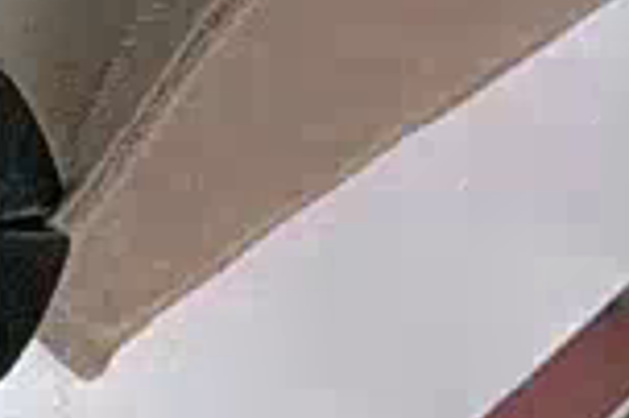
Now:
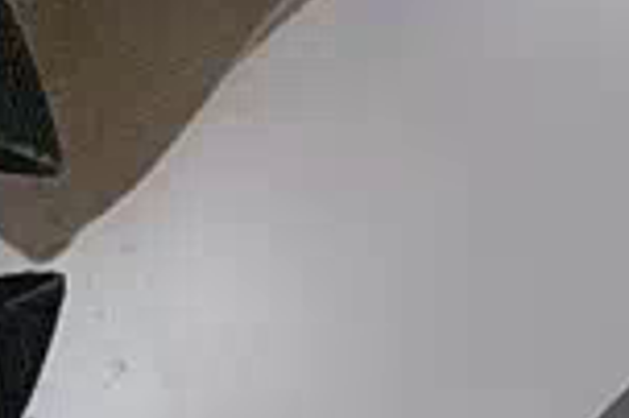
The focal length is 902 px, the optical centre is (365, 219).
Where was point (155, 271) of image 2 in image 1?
[162, 387]
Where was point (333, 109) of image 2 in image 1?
[294, 280]
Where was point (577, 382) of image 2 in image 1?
out of view
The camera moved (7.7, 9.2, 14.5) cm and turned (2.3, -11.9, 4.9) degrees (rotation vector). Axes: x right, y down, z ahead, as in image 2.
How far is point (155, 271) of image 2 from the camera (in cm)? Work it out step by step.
Match in image 1: (162, 387)
Lens distortion: small
With the camera's turn undone = (162, 387) rotated by (-2.3, 11.9, -4.9) degrees = (368, 429)
Parallax in x = 368 - 155 = 213 px
Pixels from centre = 368 - 365 = 3 px
Depth = (focal length · move right - pixels from centre · move ahead) / parallax = (902 · 7.7 - 3 · 14.5) / 213 = (6945.4 - 43.5) / 213 = 6901.9 / 213 = 32.4 cm
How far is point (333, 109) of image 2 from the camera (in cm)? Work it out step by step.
Match in image 1: (294, 280)
Lens distortion: small
With the camera's turn undone = (294, 280) rotated by (-2.3, 11.9, -4.9) degrees = (489, 315)
Parallax in y = 315 - 109 = 206 px
Pixels from centre = 315 - 219 = 96 px
Depth = (focal length · move down - pixels from centre · move ahead) / parallax = (902 · 9.2 - 96 · 14.5) / 206 = (8298.4 - 1392) / 206 = 6906.4 / 206 = 33.5 cm
